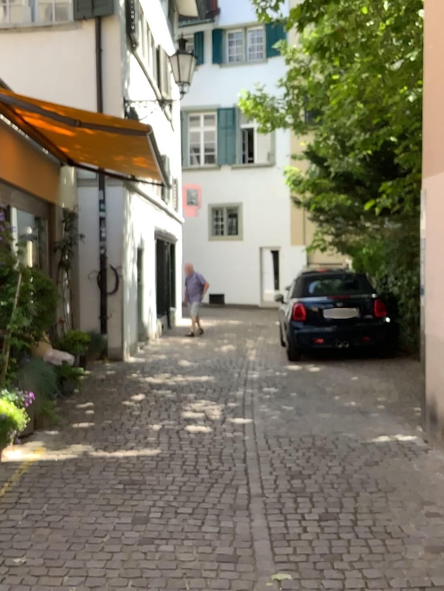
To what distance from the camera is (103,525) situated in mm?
4033

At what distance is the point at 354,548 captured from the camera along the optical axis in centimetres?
368

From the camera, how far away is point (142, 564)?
351 centimetres

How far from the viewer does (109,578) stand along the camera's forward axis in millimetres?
3351

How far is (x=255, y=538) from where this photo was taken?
3.85 metres
